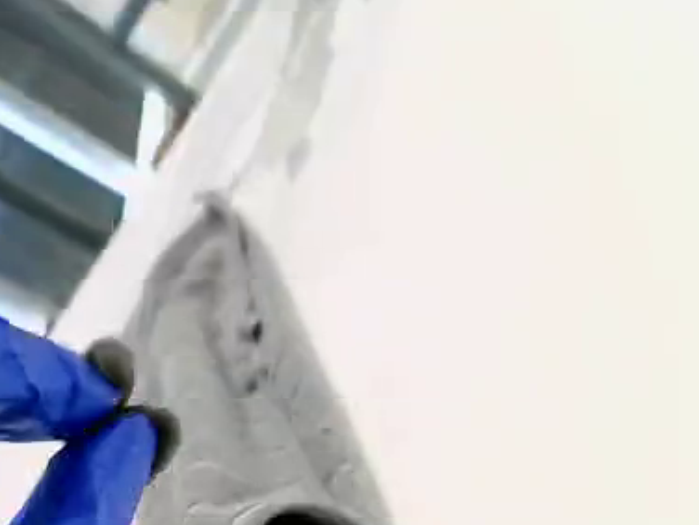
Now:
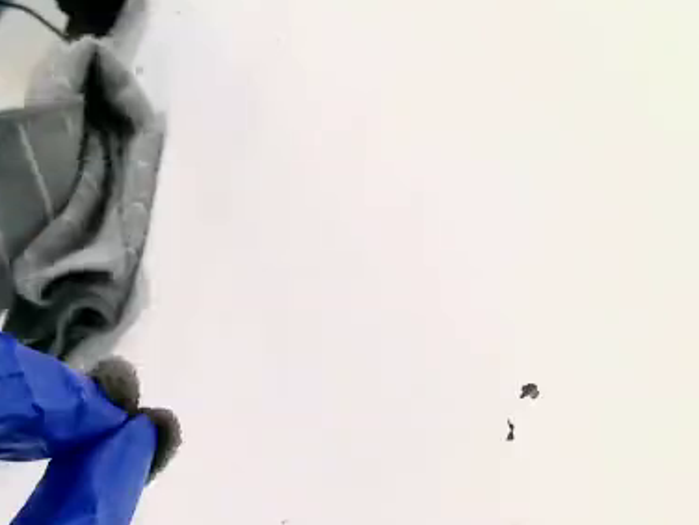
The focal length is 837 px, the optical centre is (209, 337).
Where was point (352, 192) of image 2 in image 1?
[617, 90]
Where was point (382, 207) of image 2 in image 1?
[660, 107]
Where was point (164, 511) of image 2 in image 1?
[404, 437]
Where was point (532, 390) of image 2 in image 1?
out of view
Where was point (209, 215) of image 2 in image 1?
[427, 121]
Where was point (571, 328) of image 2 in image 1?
out of view
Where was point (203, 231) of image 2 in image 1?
[422, 140]
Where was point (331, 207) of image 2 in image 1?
[590, 108]
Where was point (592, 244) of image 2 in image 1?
out of view
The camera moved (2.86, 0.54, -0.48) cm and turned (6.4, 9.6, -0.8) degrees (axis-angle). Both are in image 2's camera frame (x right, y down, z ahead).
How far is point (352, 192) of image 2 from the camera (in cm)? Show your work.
Same point in image 1: (617, 90)
Lens distortion: small
With the camera's turn undone = (617, 90) rotated by (-6.4, -9.6, 0.8) degrees = (450, 205)
Parallax in x = 450 - 352 = 98 px
Pixels from centre = 450 - 209 = 241 px
Depth = (focal length * move right - pixels from centre * move ahead) / parallax = (837 * 2.86 - 241 * (-0.48)) / 98 = (2393.82 - (-115.68)) / 98 = 2509.5 / 98 = 25.6 cm
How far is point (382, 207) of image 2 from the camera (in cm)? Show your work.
Same point in image 1: (660, 107)
Lens distortion: small
With the camera's turn undone = (660, 107) rotated by (-6.4, -9.6, 0.8) degrees = (487, 222)
Parallax in x = 487 - 382 = 105 px
Pixels from centre = 487 - 209 = 278 px
Depth = (focal length * move right - pixels from centre * move ahead) / parallax = (837 * 2.86 - 278 * (-0.48)) / 105 = (2393.82 - (-133.44)) / 105 = 2527.26 / 105 = 24.1 cm
